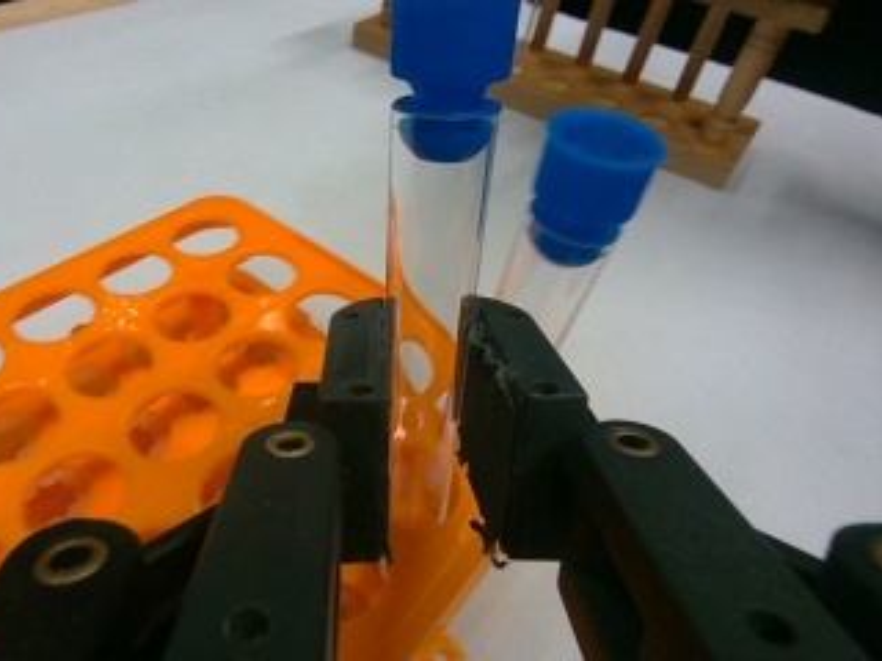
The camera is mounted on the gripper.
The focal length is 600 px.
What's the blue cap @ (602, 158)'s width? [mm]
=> 14 millimetres
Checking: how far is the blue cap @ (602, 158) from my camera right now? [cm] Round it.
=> 8 centimetres
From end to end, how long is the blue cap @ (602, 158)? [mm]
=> 23 millimetres
